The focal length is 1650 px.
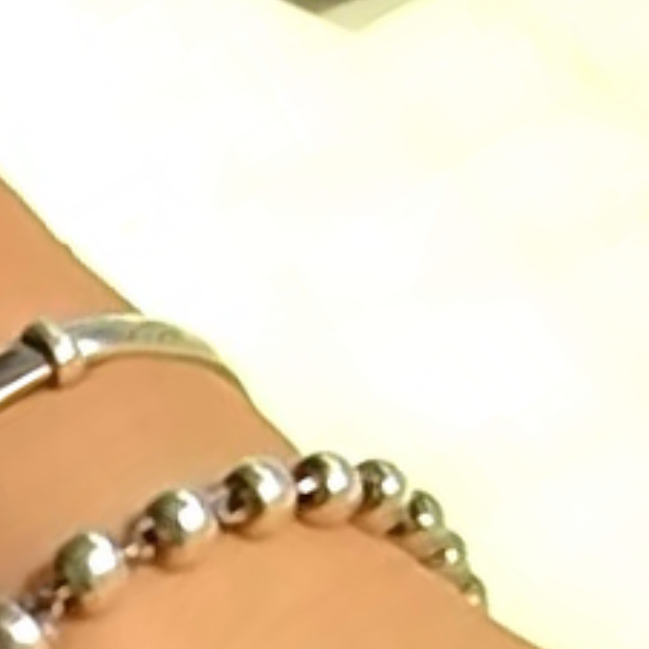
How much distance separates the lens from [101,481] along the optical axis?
0.371 ft

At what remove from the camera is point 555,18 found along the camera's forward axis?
14.51 inches

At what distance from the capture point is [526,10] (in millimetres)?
375

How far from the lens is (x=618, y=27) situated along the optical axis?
368 millimetres

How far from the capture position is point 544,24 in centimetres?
37.1

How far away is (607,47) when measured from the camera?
36.0 centimetres

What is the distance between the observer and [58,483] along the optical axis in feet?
0.37
